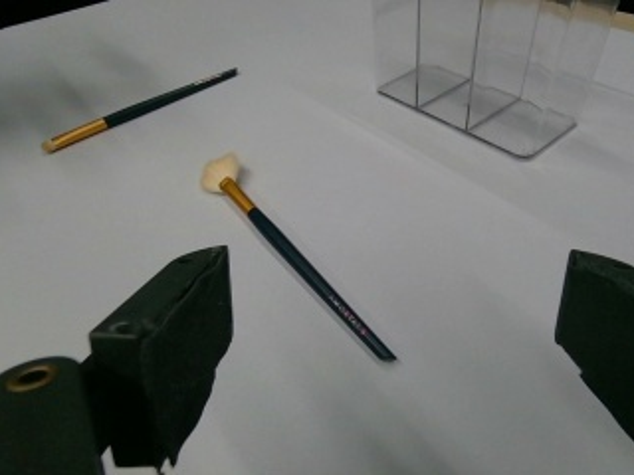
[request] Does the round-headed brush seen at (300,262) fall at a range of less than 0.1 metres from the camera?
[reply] no
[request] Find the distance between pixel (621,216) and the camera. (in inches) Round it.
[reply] approximately 8 inches
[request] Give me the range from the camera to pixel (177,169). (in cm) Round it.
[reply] approximately 28 centimetres
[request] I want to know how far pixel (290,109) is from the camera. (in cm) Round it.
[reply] approximately 31 centimetres
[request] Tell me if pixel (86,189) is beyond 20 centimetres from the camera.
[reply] yes
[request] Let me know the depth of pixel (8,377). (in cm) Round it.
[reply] approximately 6 centimetres
